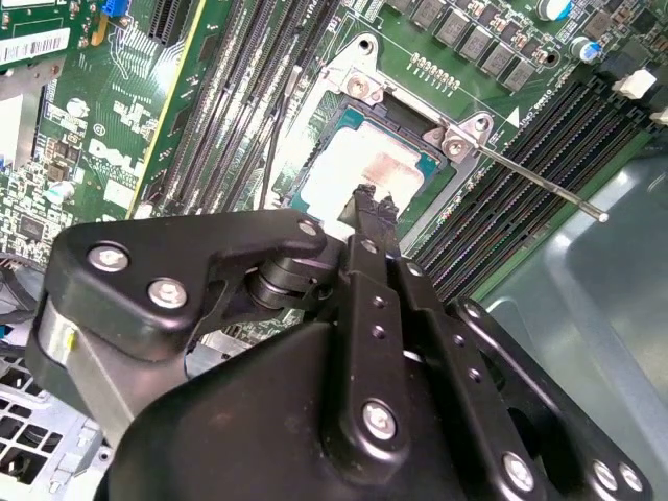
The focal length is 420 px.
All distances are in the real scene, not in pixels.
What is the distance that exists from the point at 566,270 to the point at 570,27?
0.318ft

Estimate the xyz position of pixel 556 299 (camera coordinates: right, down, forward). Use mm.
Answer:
(97, 22, 178)

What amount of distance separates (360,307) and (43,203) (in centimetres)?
19.3

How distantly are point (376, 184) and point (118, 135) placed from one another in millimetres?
115

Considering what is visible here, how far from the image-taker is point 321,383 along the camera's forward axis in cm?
7.3

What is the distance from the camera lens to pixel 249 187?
7.46 inches

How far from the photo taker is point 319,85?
0.533ft

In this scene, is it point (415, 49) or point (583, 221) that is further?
point (583, 221)

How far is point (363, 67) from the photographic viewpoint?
157 mm

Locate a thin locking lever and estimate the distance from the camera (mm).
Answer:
(529, 174), 168 mm

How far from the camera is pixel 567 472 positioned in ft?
0.269

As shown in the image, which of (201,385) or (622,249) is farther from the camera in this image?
(622,249)

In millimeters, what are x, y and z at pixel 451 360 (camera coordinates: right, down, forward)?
(25, 23, 85)

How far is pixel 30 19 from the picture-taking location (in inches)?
4.48

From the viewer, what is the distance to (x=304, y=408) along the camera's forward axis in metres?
0.066

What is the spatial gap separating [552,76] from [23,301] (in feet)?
0.936

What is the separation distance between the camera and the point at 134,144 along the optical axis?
18.3cm

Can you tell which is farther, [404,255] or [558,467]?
[404,255]
